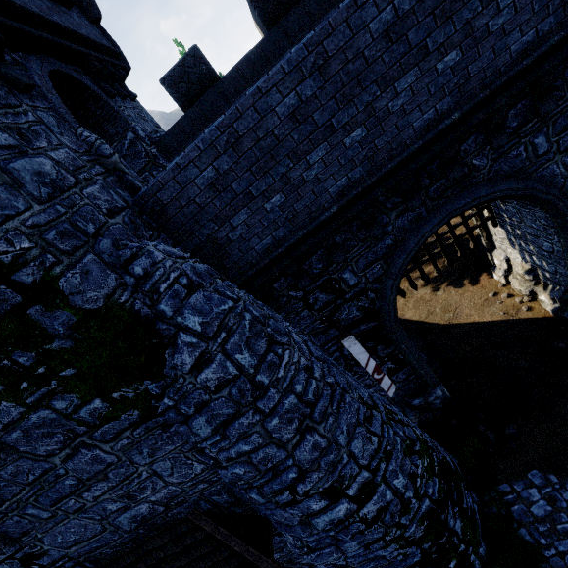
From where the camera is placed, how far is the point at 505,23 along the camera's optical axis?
208 inches

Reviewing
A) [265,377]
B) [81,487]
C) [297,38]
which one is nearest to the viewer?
[265,377]

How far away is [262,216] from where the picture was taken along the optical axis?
20.7ft

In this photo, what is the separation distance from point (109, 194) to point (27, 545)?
7.01 m

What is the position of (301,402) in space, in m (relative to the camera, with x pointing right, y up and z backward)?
(0.30, -1.99, -5.16)

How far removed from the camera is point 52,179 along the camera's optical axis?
432 cm

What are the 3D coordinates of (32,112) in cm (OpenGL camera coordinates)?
(-386, 263, -495)

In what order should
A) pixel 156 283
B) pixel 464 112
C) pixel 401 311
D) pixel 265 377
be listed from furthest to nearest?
1. pixel 401 311
2. pixel 464 112
3. pixel 265 377
4. pixel 156 283

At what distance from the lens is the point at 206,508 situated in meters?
6.16

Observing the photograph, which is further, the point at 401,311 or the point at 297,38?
the point at 401,311

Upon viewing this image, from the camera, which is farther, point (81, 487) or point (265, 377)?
point (81, 487)

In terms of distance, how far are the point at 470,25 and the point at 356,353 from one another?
21.6ft

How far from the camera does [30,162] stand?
13.7 feet

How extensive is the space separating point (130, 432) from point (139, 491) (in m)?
1.70

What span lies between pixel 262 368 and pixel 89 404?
8.26ft

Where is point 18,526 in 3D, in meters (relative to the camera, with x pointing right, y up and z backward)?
(-4.91, -4.48, -5.66)

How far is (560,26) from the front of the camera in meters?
5.42

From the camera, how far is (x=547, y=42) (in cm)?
546

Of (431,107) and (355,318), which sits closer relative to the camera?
(431,107)

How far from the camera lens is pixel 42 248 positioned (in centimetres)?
354

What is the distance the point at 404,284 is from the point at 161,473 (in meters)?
14.4

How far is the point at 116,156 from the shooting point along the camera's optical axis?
6.00 meters

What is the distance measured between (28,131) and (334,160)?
4773 mm
